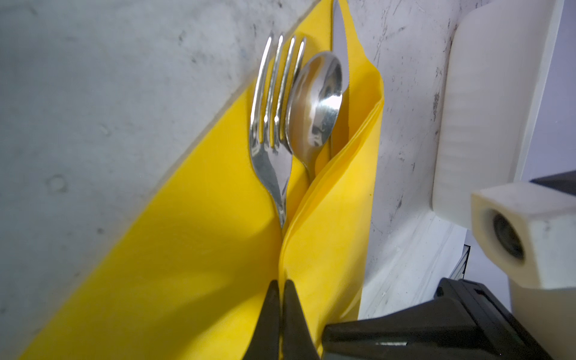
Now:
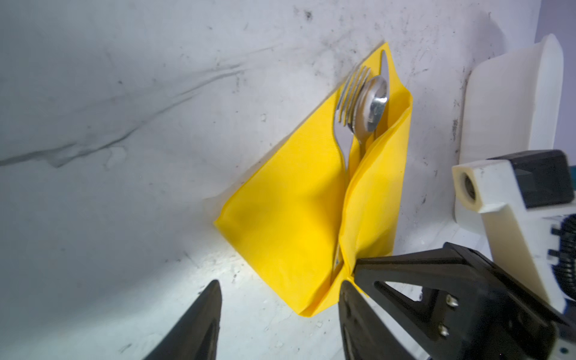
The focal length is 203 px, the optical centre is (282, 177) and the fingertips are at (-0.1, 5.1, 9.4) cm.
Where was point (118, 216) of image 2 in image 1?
out of view
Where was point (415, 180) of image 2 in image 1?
[389, 184]
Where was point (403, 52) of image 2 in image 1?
[370, 1]
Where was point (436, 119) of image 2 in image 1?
[415, 98]
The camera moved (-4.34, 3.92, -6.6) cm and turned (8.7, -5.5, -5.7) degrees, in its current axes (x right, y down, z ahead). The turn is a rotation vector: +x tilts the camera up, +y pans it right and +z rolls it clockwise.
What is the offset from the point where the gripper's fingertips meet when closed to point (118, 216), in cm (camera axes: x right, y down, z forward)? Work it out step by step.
Same point in image 1: out of view, so can't triangulate
Depth by eye ≈ 9.4 cm
Right of the camera = (x - centre x) * depth / focal length = (118 - 282) * 9.4 / 203 = -7.6 cm
Down from the camera = (y - centre y) * depth / focal length = (216 - 177) * 9.4 / 203 = 1.8 cm
From the fingertips = (right, down, depth) - fingertips = (-7.6, 1.8, 9.4) - (-0.1, 5.1, 9.4) = (-7.5, -3.3, 0.0) cm
Would the fingertips close on that exact spot? no
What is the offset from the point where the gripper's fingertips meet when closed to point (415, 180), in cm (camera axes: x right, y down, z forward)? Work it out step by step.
Same point in image 1: (389, 184)
Lens distortion: small
With the camera's turn undone = (389, 184) rotated by (-8.7, 5.5, 5.7) degrees = (415, 229)
Shift in y = 229 - 180 = 49 px
Pixels from centre = 229 - 177 = 52 px
Depth = (focal length * move down - pixels from centre * move ahead) / shift = (203 * 3.92 - 52 * (-6.6)) / 49 = (795.76 - (-343.2)) / 49 = 1138.96 / 49 = 23.2 cm
Right of the camera = (x - centre x) * depth / focal length = (415 - 282) * 23.2 / 203 = 15.2 cm
Down from the camera = (y - centre y) * depth / focal length = (180 - 177) * 23.2 / 203 = 0.3 cm
From the fingertips = (right, down, depth) - fingertips = (15.2, 0.3, 23.2) - (-0.1, 5.1, 9.4) = (15.3, -4.8, 13.8) cm
Would the fingertips close on that exact spot? no
